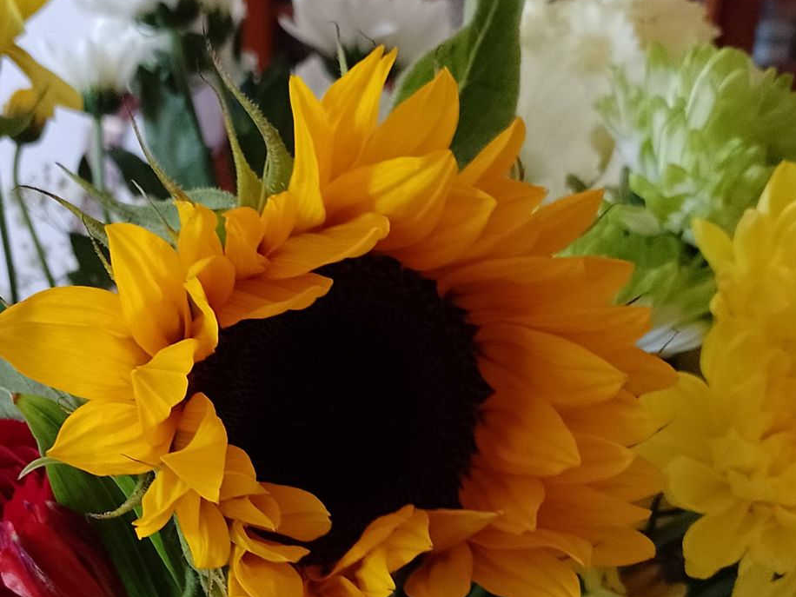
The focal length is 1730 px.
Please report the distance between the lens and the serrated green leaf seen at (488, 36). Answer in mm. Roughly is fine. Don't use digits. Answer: Three hundred ninety-four millimetres.
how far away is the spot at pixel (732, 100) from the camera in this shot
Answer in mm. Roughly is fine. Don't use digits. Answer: Three hundred eighty-nine millimetres.
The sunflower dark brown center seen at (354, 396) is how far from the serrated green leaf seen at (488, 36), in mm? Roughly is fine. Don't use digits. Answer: Ninety-one millimetres.
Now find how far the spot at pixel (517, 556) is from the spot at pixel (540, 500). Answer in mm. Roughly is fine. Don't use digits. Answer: Fourteen millimetres.
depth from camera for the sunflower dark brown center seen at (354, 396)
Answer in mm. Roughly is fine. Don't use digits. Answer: Three hundred seventy-two millimetres.
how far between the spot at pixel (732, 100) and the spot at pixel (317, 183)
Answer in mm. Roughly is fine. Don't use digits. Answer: One hundred sixteen millimetres.
